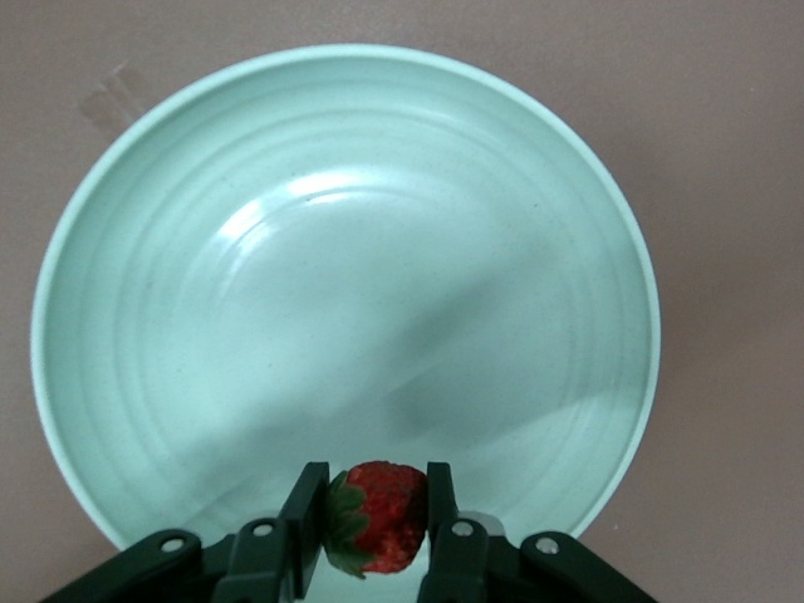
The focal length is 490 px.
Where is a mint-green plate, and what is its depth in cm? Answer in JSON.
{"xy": [190, 226], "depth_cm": 15.5}
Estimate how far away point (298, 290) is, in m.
0.17
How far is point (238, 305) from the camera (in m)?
0.17
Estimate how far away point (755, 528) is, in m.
0.21
